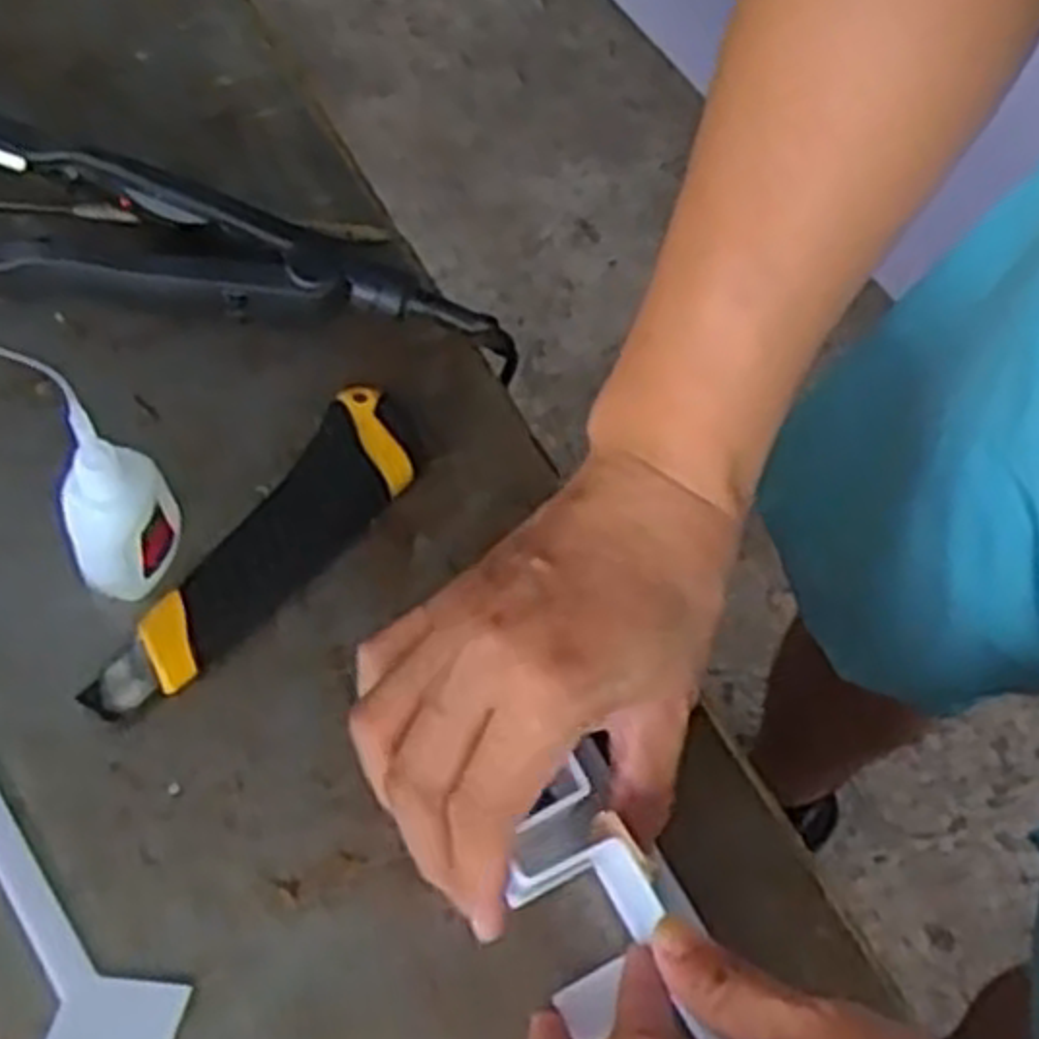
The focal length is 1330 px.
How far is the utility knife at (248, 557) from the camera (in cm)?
49.1
